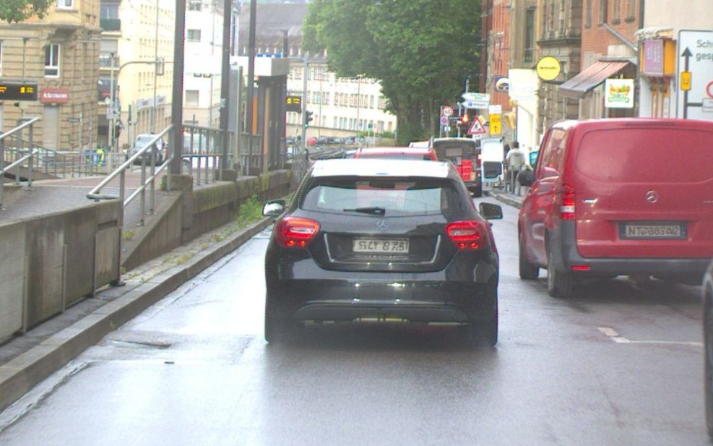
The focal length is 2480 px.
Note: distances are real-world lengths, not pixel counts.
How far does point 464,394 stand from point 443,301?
2.26 m

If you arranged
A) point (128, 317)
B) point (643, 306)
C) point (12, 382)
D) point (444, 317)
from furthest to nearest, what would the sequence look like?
1. point (643, 306)
2. point (128, 317)
3. point (444, 317)
4. point (12, 382)

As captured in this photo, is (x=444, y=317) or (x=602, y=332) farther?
(x=602, y=332)

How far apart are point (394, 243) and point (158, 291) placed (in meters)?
4.97

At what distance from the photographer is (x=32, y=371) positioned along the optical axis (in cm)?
1526

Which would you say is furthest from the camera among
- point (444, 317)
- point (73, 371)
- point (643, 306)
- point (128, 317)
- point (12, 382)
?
point (643, 306)

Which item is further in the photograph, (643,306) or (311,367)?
(643,306)

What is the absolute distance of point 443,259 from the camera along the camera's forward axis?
57.7 ft

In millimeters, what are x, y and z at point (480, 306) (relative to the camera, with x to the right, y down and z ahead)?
(895, 598, 17865)

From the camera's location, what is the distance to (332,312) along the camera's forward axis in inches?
703

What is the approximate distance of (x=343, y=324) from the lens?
17.9 metres

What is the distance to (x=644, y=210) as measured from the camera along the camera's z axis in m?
24.4

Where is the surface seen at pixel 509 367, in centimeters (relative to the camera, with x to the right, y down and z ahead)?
(109, 102, 1763)

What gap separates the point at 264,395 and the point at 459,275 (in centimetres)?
275

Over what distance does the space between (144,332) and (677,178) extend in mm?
7021

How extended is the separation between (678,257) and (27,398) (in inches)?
450

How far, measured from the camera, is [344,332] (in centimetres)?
1802

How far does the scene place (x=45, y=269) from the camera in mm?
16968

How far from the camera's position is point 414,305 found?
17804 millimetres

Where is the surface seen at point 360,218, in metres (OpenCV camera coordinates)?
(0.03, -0.03, 17.90)

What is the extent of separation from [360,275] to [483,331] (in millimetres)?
976

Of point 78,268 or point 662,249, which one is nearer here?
point 78,268

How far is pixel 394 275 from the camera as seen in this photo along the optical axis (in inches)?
700
